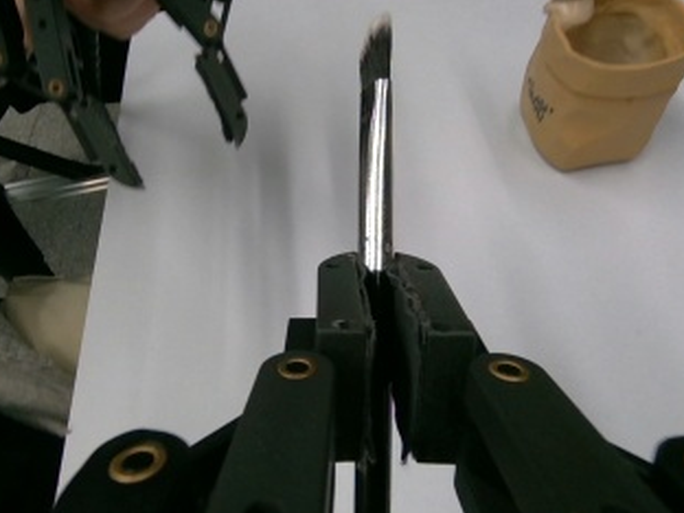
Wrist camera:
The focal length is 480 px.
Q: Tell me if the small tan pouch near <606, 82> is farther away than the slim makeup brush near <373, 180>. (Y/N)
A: Y
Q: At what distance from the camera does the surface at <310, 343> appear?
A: 8.4 cm
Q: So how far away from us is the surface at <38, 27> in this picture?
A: 18.3 cm
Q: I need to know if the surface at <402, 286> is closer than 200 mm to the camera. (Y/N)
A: Y
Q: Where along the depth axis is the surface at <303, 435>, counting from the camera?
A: 5.7 cm
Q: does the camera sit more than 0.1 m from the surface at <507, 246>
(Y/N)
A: Y
